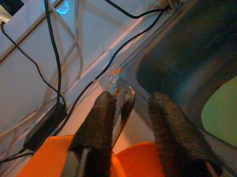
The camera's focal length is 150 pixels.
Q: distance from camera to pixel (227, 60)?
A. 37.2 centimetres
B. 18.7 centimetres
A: A
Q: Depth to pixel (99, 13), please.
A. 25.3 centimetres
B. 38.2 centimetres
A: B
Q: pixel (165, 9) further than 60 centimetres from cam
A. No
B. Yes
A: A
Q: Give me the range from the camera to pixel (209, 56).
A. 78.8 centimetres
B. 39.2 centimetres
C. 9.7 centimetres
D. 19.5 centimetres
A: B
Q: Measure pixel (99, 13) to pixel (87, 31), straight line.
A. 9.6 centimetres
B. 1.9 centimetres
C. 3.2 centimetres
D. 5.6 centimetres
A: D
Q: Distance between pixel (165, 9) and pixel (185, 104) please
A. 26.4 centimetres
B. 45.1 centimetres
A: A
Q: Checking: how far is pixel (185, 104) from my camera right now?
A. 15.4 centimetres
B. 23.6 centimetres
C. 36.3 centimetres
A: C
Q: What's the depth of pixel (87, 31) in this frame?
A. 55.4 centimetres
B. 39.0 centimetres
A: B
